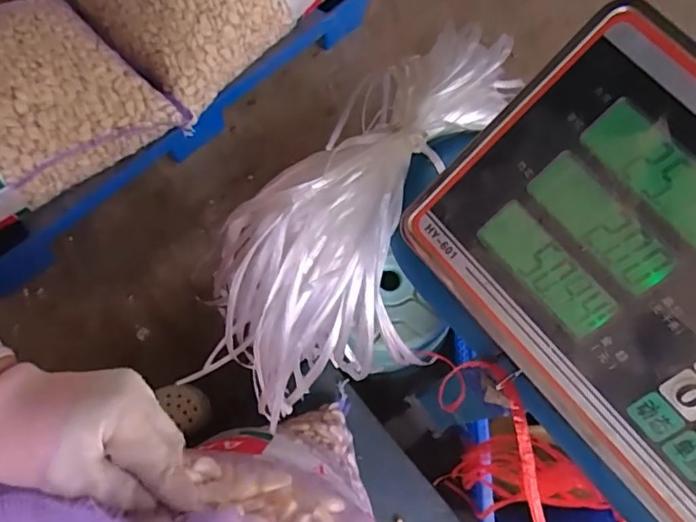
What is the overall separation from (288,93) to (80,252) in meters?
0.621

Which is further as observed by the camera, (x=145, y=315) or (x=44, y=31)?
(x=145, y=315)

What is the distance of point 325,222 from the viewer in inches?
13.75

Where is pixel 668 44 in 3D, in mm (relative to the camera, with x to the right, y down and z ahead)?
(135, -92, 225)

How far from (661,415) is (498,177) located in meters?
0.130

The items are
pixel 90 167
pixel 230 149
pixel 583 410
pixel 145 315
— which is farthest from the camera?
pixel 230 149

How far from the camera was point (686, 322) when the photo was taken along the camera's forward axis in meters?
0.230

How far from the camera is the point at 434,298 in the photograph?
33.9 centimetres

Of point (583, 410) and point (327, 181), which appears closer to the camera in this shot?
point (583, 410)

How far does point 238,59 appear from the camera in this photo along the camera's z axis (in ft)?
3.600

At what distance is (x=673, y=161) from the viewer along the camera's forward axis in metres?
0.229

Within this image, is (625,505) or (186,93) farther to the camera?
(186,93)

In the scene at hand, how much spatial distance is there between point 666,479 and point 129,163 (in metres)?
1.088

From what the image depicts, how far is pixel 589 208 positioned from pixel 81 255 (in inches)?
44.86

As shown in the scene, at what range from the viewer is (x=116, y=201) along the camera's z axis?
47.63 inches

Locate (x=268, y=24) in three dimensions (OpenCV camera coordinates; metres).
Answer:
(-0.166, -0.492, 1.107)

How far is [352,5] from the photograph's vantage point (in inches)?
49.30

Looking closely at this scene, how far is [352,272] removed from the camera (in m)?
0.355

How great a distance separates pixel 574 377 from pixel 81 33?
1101mm

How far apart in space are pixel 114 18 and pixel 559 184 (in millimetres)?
1101

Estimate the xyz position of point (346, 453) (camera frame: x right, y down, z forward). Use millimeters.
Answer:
(-3, 307, 849)

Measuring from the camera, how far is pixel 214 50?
1059mm

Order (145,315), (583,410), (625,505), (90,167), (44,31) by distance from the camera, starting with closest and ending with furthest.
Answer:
1. (583,410)
2. (625,505)
3. (44,31)
4. (90,167)
5. (145,315)
